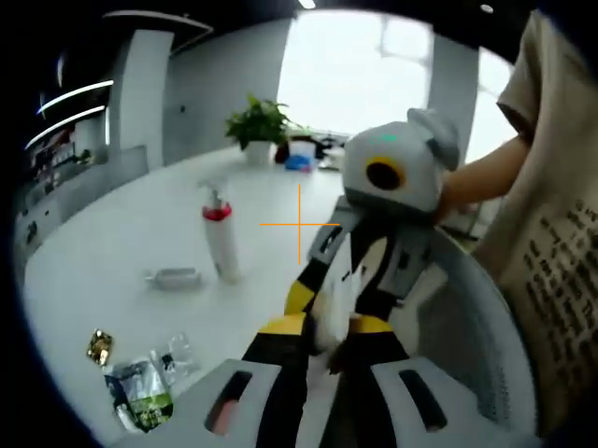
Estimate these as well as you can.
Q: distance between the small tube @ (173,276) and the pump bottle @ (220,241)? 11.6 centimetres.
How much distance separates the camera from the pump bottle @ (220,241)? 25.0 centimetres.
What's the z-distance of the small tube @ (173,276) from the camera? 25.0 centimetres.
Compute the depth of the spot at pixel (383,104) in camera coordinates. 179.4 centimetres.
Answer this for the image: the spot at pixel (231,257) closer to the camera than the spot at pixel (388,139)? No.
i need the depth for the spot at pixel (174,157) 255.1 centimetres.
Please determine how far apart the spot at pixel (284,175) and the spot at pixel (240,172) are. 20.9 centimetres.
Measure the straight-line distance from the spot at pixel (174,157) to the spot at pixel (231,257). 349.7 centimetres.
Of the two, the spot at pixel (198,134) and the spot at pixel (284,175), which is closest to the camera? The spot at pixel (284,175).
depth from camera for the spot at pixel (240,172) 82.8 centimetres.
